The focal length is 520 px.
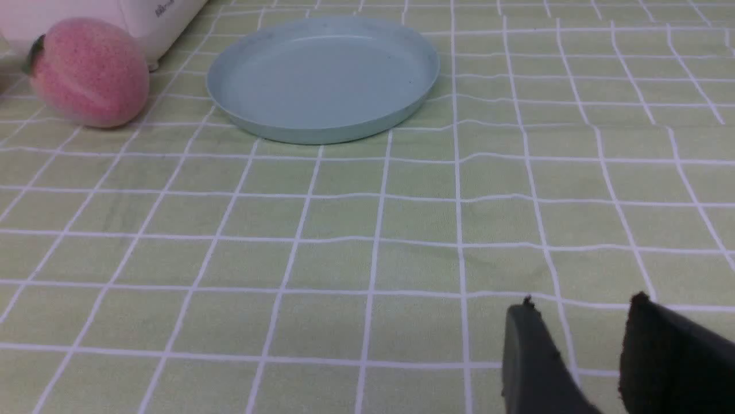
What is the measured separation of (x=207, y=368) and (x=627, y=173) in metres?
0.27

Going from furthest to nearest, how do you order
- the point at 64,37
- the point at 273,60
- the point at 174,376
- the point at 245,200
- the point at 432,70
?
the point at 273,60 → the point at 432,70 → the point at 64,37 → the point at 245,200 → the point at 174,376

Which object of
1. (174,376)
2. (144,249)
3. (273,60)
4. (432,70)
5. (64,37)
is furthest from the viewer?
(273,60)

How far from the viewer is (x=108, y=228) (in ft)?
1.05

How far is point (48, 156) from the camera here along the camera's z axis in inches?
14.83

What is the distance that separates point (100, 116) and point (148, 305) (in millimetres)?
172

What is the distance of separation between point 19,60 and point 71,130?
6.51 inches

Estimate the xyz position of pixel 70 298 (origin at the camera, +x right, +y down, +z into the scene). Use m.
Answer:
(-0.165, 0.044, 0.280)

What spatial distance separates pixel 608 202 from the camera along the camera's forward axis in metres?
0.31

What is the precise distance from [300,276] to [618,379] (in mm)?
161

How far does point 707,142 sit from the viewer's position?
34.8cm

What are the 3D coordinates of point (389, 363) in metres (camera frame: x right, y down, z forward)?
(0.005, 0.068, 0.241)

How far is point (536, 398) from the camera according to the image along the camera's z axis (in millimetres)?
79

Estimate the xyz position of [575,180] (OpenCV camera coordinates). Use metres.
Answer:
(0.123, -0.022, 0.328)

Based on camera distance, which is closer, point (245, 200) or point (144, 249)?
point (144, 249)

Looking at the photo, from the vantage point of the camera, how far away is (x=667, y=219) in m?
0.30

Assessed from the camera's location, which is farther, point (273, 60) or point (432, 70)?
point (273, 60)

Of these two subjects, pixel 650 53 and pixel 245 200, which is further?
pixel 650 53

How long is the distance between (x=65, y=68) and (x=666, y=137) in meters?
0.41

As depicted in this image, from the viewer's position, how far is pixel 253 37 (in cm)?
46.8

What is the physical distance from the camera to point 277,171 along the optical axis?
0.35 meters

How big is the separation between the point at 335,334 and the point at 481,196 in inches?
5.08

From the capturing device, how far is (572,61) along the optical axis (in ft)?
1.46
